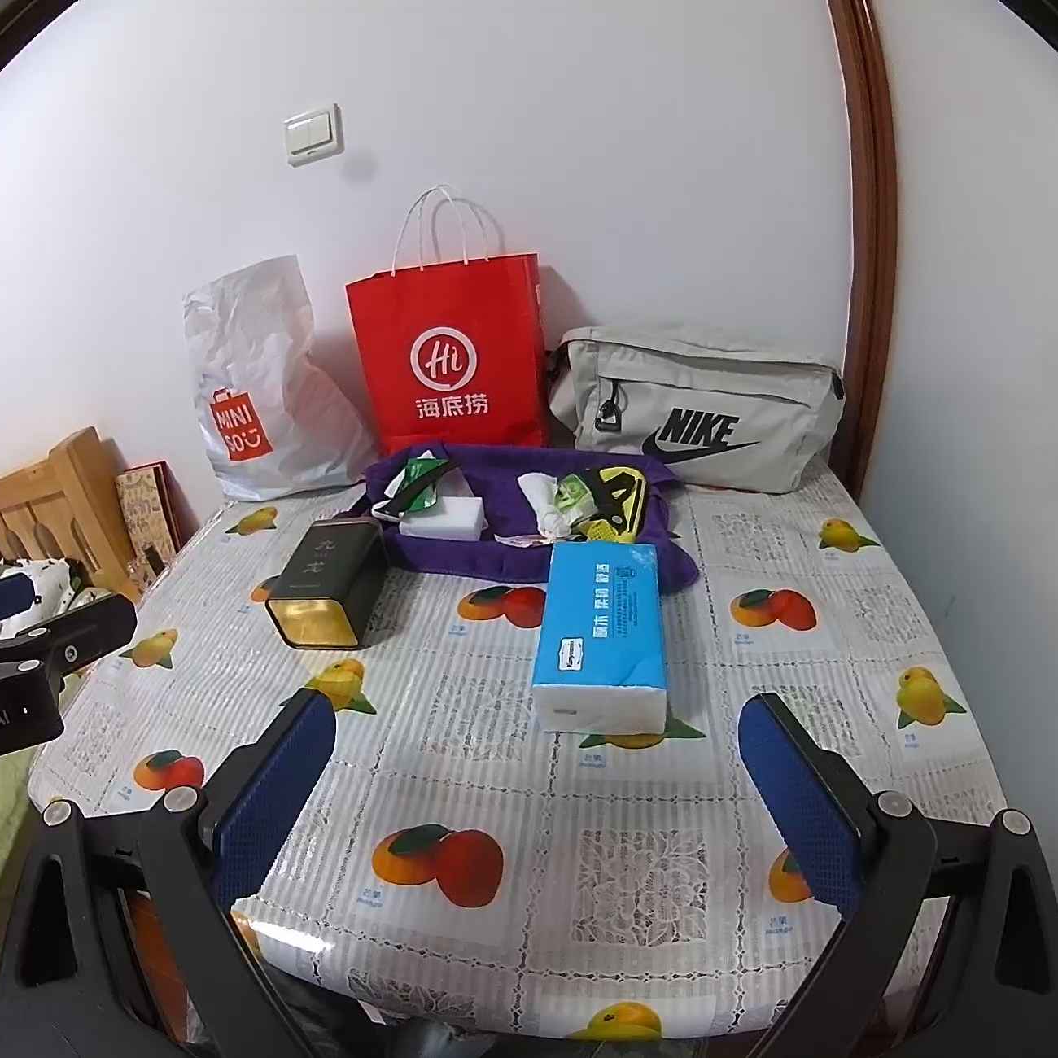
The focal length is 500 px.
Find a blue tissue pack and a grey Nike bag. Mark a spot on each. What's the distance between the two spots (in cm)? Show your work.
Blue tissue pack: pixel (597, 674), depth ≈ 31.6 cm
Grey Nike bag: pixel (728, 409), depth ≈ 54.6 cm
Difference across the image ≈ 31.0 cm
Depth difference = 54.6 − 31.6 = 23.0 cm
Distance = √(difference across the image² + depth difference²) = √(31.0² + 23.0²) = 38.6 cm
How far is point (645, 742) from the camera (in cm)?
33.0
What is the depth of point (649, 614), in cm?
35.2
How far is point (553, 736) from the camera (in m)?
0.342
